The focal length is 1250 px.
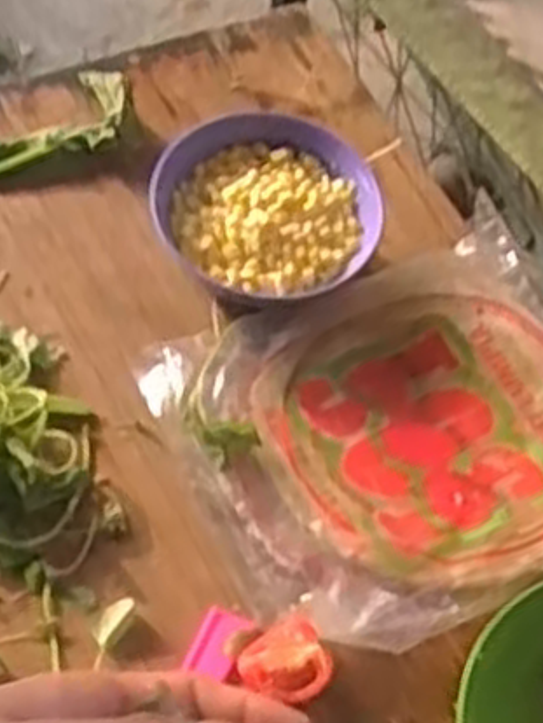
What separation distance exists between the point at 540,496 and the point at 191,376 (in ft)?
0.741

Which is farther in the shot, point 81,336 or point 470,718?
point 81,336

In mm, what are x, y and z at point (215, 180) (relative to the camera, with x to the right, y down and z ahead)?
(-39, -123, 875)

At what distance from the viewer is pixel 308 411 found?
0.805 metres

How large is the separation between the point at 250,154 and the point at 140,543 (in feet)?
1.001

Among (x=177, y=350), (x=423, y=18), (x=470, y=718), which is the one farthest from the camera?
(x=423, y=18)

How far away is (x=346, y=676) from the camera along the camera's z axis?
2.304ft

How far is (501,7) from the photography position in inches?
51.07

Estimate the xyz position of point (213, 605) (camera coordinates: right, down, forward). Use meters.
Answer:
(-0.033, 0.140, 0.711)

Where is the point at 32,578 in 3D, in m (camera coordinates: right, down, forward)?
(-0.136, 0.123, 0.694)

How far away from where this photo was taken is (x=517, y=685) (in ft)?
2.308

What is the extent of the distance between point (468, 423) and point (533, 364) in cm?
6.8

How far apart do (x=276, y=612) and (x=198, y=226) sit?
0.278 m

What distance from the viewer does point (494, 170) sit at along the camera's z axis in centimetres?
162.5

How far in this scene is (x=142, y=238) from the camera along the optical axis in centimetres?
88.2

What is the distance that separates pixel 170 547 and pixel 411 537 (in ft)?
0.469

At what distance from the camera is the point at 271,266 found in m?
0.840

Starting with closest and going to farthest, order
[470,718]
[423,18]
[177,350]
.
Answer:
[470,718] → [177,350] → [423,18]

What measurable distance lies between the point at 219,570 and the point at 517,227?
3.244ft

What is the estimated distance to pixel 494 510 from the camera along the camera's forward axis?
769 mm

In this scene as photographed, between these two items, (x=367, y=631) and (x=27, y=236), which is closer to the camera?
(x=367, y=631)

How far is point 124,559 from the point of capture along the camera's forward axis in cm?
72.3
